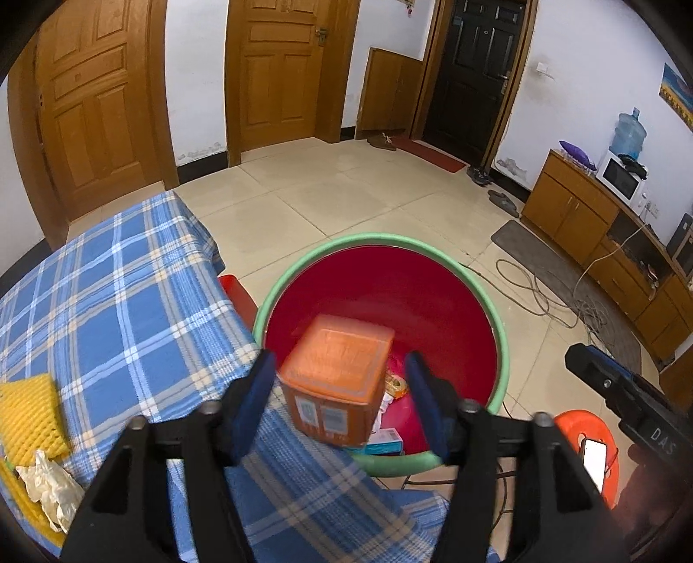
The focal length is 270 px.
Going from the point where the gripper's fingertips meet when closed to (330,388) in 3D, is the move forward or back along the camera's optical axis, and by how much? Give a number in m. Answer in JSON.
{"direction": "back", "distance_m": 0.036}

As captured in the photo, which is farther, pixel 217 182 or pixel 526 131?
pixel 526 131

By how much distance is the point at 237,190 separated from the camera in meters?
1.35

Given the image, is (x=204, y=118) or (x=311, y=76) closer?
(x=204, y=118)

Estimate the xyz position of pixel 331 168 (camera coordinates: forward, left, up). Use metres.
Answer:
(1.639, 0.082, 0.777)

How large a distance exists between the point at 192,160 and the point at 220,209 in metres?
0.50

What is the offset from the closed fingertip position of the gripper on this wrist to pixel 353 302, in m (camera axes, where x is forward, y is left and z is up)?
(0.220, -0.013, 0.013)

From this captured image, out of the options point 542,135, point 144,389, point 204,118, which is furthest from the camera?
point 542,135

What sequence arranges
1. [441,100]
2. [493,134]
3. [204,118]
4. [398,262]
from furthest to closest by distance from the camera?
[441,100], [493,134], [204,118], [398,262]

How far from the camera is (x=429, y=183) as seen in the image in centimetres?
169.0

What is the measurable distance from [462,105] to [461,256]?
183.0 centimetres

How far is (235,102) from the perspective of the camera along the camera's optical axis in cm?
124.1

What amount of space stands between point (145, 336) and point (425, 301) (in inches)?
12.16

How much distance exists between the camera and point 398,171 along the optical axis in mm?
1753

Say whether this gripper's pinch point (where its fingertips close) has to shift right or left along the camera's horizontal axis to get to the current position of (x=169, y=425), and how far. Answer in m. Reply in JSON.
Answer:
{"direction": "left", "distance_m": 0.057}

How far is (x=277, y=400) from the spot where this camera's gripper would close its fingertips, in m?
0.06

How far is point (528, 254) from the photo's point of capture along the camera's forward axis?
128.7 centimetres

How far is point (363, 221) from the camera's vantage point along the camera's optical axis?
1260 millimetres

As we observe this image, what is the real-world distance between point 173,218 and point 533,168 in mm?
2415

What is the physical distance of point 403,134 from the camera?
2428 millimetres

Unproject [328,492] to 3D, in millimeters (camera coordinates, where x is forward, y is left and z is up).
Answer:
(118, 9, -117)

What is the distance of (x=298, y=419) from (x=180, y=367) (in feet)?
0.33

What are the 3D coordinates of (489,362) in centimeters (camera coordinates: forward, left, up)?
(22.4, -14.2, -7.5)

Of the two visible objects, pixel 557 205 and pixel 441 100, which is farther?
pixel 441 100

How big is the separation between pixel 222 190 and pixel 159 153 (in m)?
0.52

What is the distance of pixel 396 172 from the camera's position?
172.6 cm

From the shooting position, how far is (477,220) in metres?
1.45
